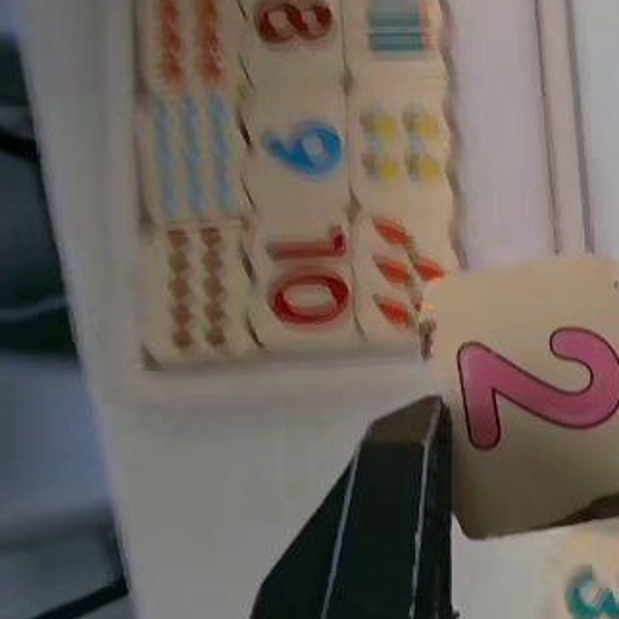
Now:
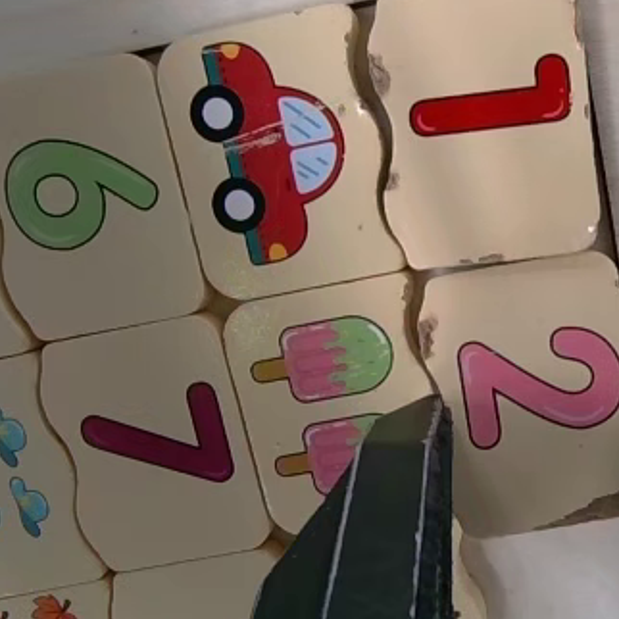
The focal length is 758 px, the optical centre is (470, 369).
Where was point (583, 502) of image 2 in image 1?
moved
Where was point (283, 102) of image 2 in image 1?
out of view
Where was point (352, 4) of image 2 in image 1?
out of view
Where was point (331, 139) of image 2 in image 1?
out of view
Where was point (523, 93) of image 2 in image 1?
out of view
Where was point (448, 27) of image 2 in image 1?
out of view
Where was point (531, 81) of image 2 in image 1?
out of view
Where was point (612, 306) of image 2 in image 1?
moved
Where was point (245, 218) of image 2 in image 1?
out of view
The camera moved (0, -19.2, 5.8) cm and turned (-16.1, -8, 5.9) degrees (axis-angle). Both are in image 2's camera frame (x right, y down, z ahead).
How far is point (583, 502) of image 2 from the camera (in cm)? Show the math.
Match in image 1: it moved, so can't triangulate
Estimated depth ~ 10.7 cm
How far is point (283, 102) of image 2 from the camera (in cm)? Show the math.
Match in image 1: out of view, so can't triangulate
Estimated depth ~ 10.0 cm
